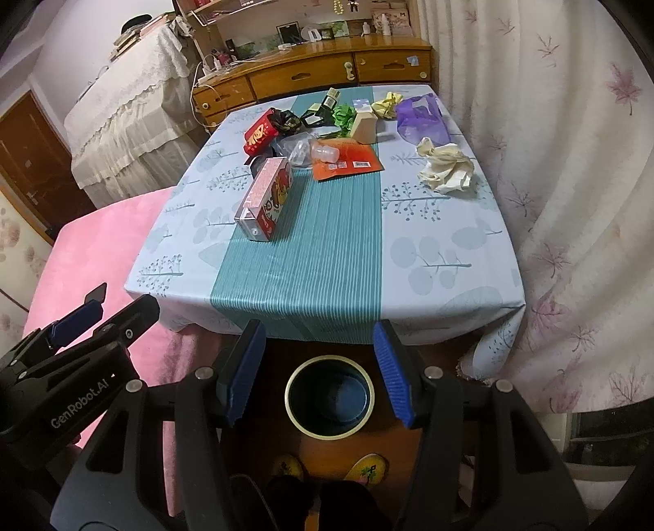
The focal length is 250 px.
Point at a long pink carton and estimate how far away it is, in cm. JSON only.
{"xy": [266, 198], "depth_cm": 34.5}
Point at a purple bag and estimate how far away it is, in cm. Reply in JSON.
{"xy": [421, 114], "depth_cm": 36.7}
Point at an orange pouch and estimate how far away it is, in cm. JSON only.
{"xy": [348, 161], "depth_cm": 41.0}
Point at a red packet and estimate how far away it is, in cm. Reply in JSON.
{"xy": [258, 137], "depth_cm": 47.6}
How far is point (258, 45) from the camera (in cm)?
118.7
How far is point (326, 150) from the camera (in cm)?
40.1
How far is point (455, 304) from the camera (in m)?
0.253
